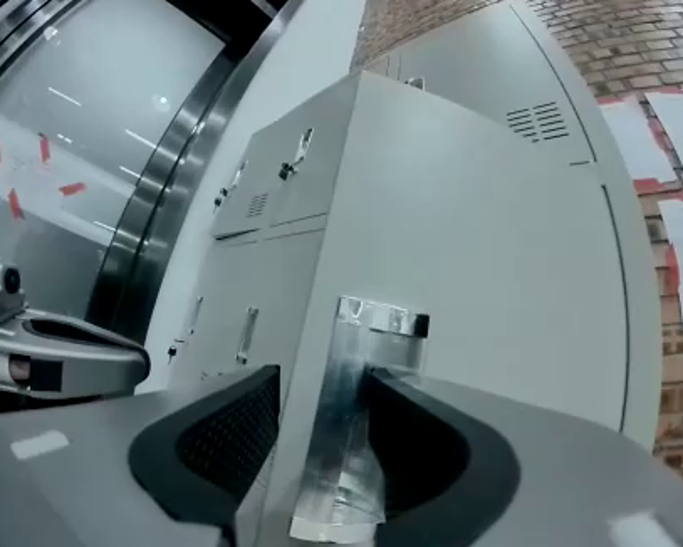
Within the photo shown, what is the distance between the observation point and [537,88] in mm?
232

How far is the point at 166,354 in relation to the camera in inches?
23.98

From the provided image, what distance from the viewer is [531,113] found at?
0.236 meters

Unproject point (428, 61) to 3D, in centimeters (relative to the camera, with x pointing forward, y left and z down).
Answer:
(38.5, -17.7, -41.1)

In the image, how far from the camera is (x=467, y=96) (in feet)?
1.006

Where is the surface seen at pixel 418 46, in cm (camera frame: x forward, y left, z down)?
(42.2, -17.8, -49.7)

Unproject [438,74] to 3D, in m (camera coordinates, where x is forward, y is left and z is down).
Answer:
(0.358, -0.178, -0.349)

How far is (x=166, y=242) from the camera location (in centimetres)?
65.2

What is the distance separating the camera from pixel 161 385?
58.6 centimetres

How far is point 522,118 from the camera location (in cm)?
24.3

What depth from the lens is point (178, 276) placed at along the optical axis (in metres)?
0.653

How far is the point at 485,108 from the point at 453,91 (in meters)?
0.078

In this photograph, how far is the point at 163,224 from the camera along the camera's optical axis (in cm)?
64.7
